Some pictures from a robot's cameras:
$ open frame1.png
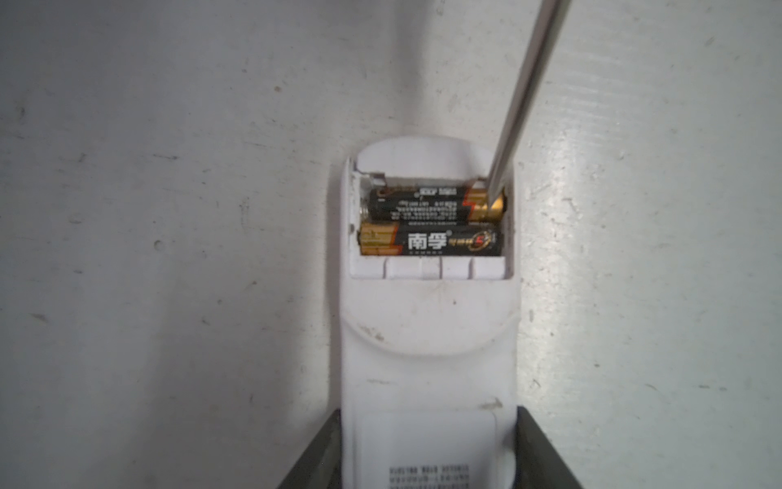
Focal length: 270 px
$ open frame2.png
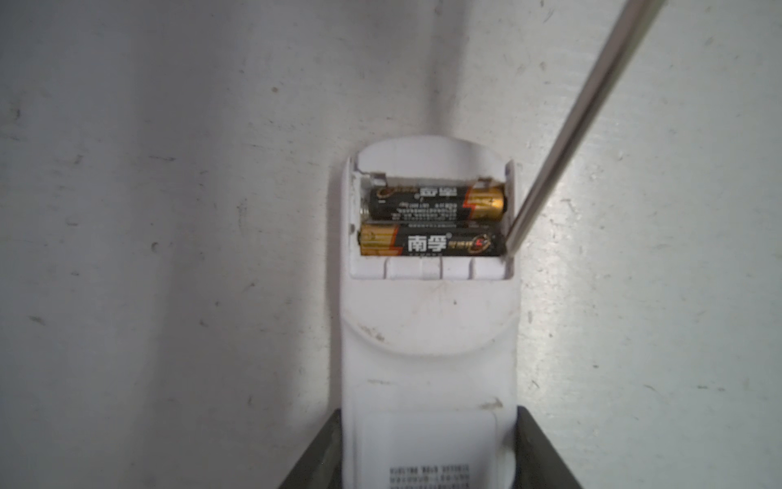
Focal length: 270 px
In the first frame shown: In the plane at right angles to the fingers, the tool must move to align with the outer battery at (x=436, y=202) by 6 mm to the right and 65 mm up.
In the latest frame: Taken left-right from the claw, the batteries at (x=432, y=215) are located 5 mm to the right.
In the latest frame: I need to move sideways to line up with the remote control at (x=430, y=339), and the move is 3 mm to the right.
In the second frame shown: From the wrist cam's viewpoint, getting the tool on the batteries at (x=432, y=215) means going up.
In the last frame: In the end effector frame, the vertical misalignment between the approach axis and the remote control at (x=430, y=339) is 35 mm up.
